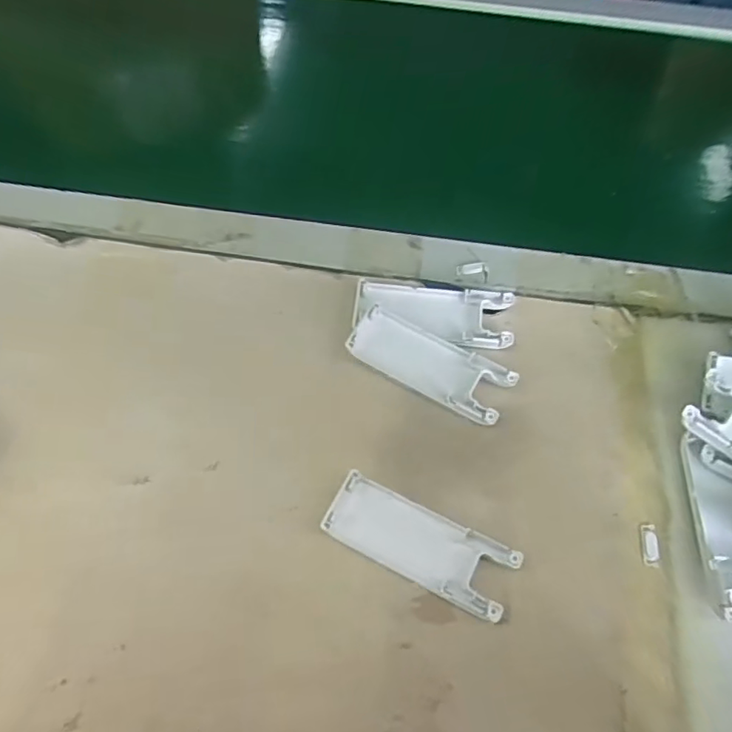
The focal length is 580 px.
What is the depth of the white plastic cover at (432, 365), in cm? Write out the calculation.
Edges: (347, 339), (499, 415)
True span ~ 10.9 cm
Span in pixels = sqrt((499 - 347)**2 + (415 - 339)**2) = 170 px
Depth = focal length * true span / span in pixels = 580 * 10.9 / 170 = 37.2 cm
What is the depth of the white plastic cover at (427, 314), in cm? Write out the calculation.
Edges: (354, 318), (512, 333)
True span ~ 10.7 cm
Span in pixels = sqrt((512 - 354)**2 + (333 - 318)**2) = 159 px
Depth = focal length * true span / span in pixels = 580 * 10.7 / 159 = 39.0 cm
